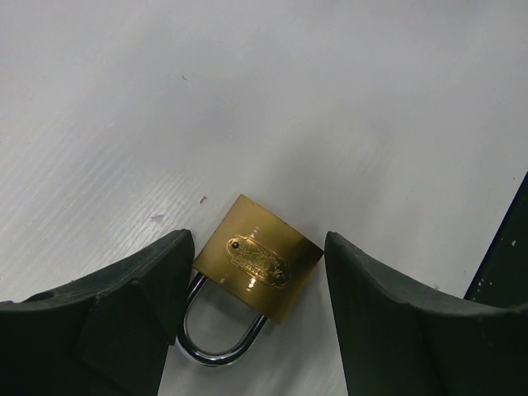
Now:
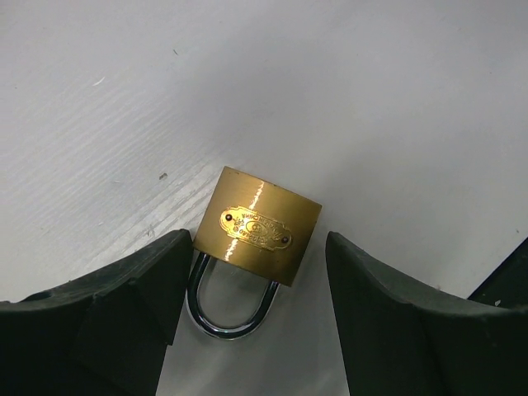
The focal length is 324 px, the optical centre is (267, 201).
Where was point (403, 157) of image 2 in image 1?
[409, 134]
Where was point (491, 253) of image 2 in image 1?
[498, 201]
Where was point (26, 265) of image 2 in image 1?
hidden
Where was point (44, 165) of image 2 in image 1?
[79, 216]
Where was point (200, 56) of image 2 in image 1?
[209, 78]
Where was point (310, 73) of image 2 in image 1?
[313, 75]
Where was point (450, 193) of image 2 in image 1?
[454, 157]
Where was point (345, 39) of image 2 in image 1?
[335, 39]
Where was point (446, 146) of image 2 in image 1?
[441, 117]
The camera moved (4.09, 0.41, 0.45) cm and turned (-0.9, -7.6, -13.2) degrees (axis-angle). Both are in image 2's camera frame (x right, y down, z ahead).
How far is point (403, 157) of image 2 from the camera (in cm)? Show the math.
Same point in image 1: (409, 134)
Lens distortion: small
With the camera's turn undone = (409, 134) rotated by (0.9, 7.6, 13.2) degrees = (477, 166)
Shift in x = 477 - 403 = 74 px
Pixels from centre = 477 - 267 = 210 px
Depth = (focal length * move right - pixels from centre * move ahead) / shift = (324 * 4.09 - 210 * 0.45) / 74 = (1325.16 - 94.5) / 74 = 1230.66 / 74 = 16.6 cm
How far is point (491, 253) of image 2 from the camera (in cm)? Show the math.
Same point in image 1: (498, 201)
Lens distortion: small
With the camera's turn undone = (498, 201) rotated by (0.9, 7.6, 13.2) degrees = (563, 260)
Shift in x = 563 - 491 = 72 px
Pixels from centre = 563 - 267 = 296 px
Depth = (focal length * move right - pixels from centre * move ahead) / shift = (324 * 4.09 - 296 * 0.45) / 72 = (1325.16 - 133.2) / 72 = 1191.96 / 72 = 16.6 cm
